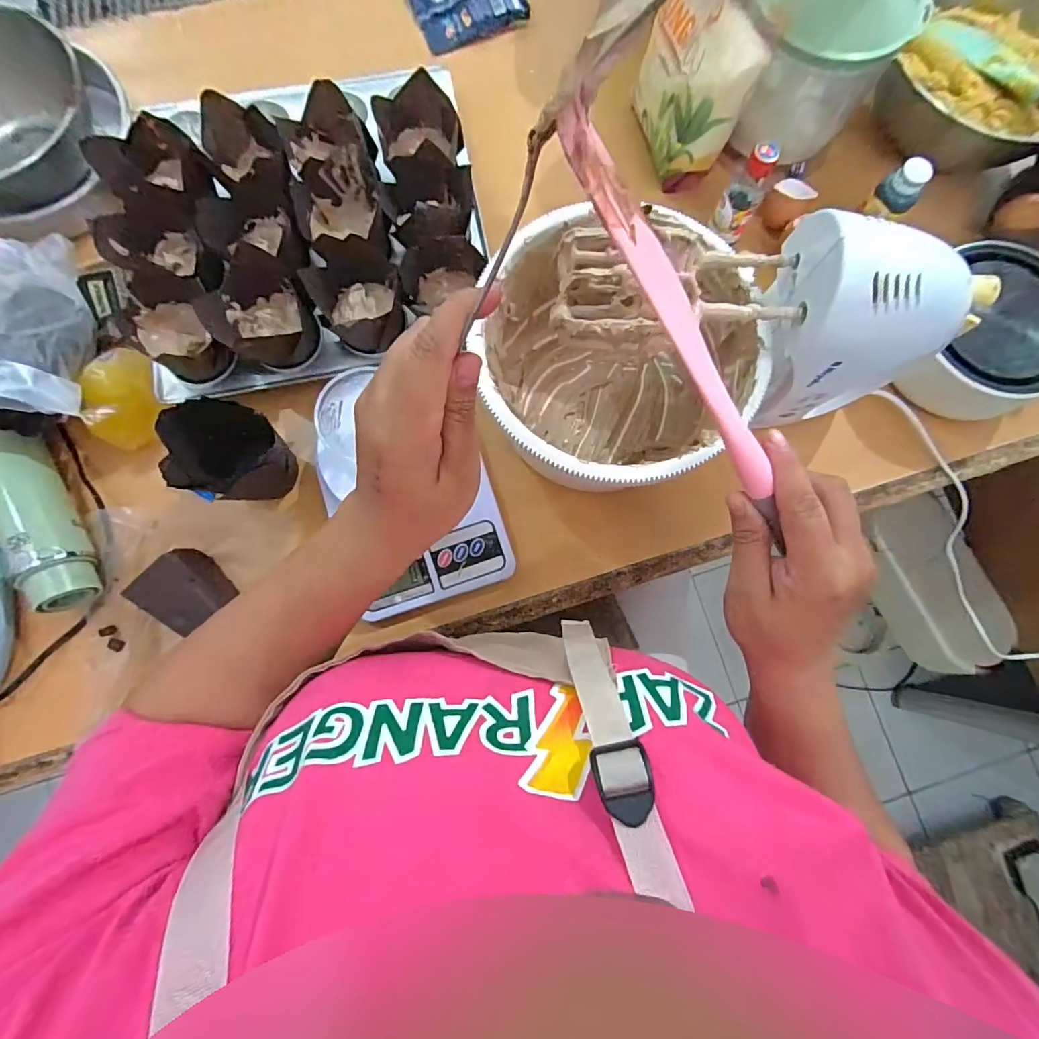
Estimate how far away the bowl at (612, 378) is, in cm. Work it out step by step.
Edges: (469, 345), (769, 347)
Physical size ≈ 23.8 cm
Size in pixels = √((769 - 469)² + (347 - 345)²) = 300 px
Focal length ≈ 490 px
Distance = focal length × physical size / size in pixels = 490 × 23.8 / 300 = 38.9 cm
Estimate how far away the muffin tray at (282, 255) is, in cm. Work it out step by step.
Edges: (89, 278), (476, 205)
Physical size ≈ 34.3 cm
Size in pixels = √((476 - 89)² + (278 - 205)²) = 394 px
Distance = focal length × physical size / size in pixels = 490 × 34.3 / 394 = 42.7 cm
